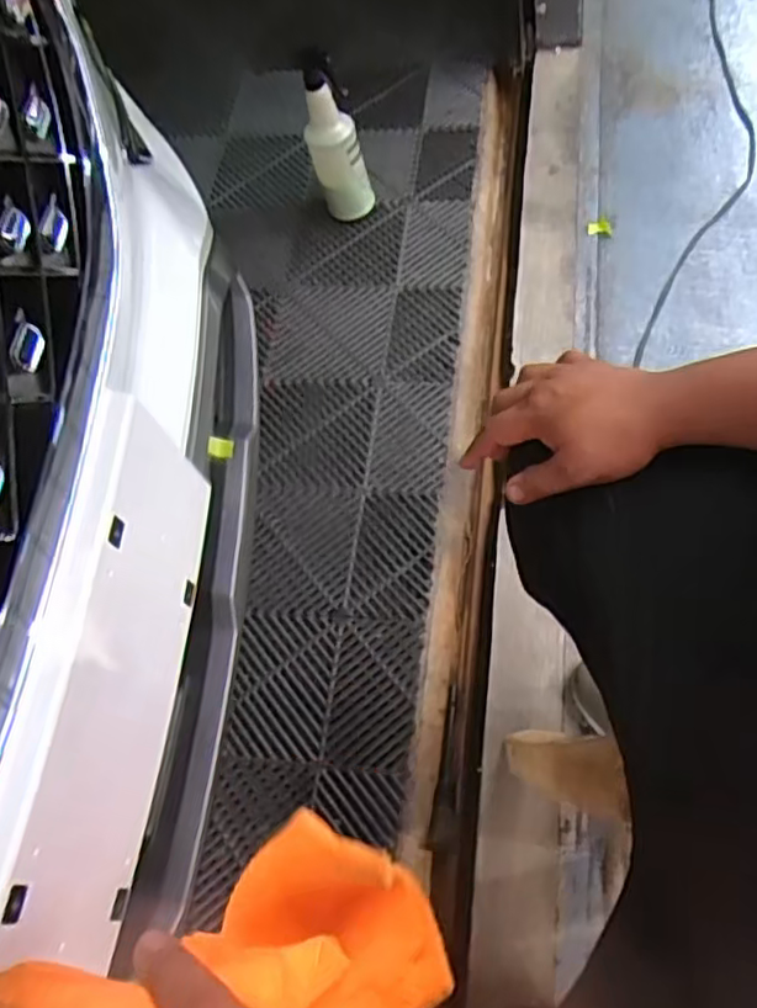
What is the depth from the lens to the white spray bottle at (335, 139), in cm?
127.9
